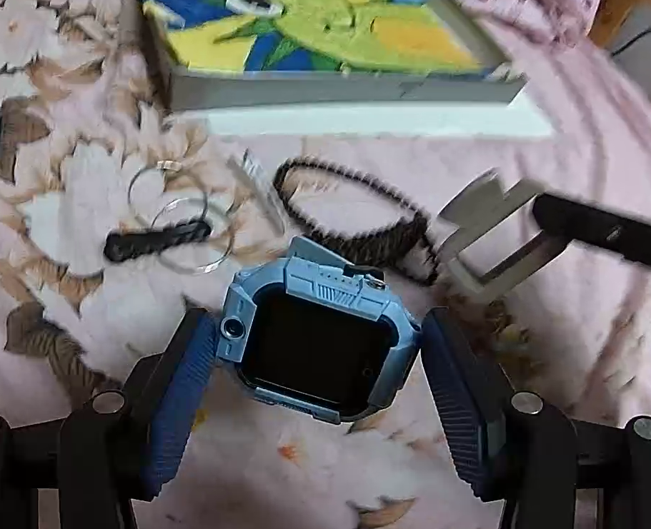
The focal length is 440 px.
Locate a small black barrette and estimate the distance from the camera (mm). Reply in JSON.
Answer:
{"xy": [158, 240], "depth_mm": 207}

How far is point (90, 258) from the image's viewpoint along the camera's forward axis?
0.186m

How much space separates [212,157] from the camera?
0.812ft

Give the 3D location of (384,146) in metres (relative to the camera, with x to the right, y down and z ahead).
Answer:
(0.043, -0.083, 0.303)

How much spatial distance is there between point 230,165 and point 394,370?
6.91 inches

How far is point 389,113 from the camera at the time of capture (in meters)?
0.327

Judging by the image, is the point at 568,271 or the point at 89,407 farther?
the point at 568,271

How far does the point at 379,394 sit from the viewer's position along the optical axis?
11.8cm

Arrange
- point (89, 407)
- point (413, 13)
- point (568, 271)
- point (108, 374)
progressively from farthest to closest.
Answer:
point (413, 13) > point (568, 271) > point (108, 374) > point (89, 407)

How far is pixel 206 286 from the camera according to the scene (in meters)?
0.205

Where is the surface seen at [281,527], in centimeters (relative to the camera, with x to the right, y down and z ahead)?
(-1.7, 10.8, 15.5)

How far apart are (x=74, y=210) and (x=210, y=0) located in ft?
0.807

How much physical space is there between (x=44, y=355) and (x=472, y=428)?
0.530ft

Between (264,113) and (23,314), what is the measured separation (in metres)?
0.199

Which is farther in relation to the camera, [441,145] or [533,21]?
[533,21]

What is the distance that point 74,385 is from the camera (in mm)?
153

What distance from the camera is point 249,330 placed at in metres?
0.112

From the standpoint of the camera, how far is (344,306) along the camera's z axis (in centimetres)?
10.8
